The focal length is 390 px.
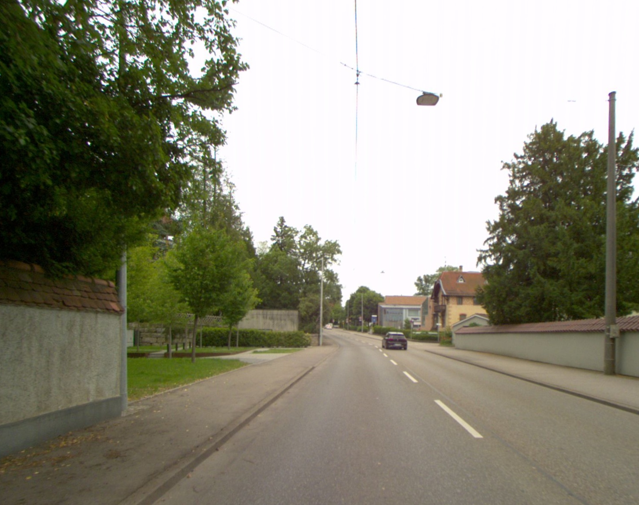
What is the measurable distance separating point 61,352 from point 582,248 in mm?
21410

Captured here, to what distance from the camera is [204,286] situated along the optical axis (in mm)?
16538

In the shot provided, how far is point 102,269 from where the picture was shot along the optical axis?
20.7 feet

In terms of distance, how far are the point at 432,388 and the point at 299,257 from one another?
53064 millimetres

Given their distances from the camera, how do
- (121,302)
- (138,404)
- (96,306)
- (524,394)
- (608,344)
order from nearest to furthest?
(96,306)
(121,302)
(138,404)
(524,394)
(608,344)

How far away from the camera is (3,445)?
14.1ft

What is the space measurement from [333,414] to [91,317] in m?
4.50

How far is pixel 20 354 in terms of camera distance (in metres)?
4.74

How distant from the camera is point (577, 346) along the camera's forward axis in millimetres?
14007

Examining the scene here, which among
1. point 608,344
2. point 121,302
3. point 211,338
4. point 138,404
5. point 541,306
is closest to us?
point 121,302

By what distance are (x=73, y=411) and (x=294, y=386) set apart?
6.42m

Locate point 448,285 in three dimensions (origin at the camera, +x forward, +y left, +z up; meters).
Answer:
(62.73, -21.37, -5.28)

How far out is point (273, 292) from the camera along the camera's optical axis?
214 ft

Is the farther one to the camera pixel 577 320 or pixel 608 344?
pixel 577 320

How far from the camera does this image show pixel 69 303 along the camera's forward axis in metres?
5.68

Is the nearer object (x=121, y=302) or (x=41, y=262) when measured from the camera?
(x=41, y=262)

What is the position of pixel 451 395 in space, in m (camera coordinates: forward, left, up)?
(9.32, -3.43, -3.61)

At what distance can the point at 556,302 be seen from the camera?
17.9 m

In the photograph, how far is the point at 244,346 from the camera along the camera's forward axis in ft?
111

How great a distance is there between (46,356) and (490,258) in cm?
2570

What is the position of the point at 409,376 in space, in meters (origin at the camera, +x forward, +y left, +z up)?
(13.25, -3.29, -4.39)

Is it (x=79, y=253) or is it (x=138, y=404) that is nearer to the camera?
(x=79, y=253)

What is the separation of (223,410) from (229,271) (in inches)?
387
